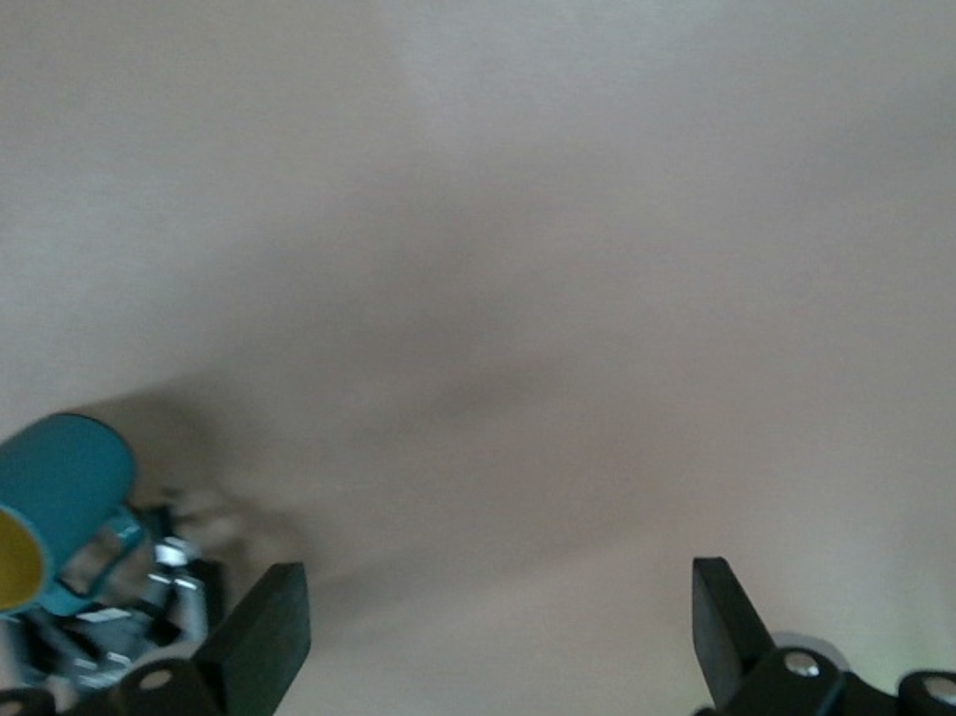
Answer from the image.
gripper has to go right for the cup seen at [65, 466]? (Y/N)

N

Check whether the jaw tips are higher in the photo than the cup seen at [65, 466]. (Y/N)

N

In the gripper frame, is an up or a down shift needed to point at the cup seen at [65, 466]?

down

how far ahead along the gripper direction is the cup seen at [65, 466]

8.6 inches

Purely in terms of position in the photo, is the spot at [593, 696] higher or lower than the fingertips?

lower

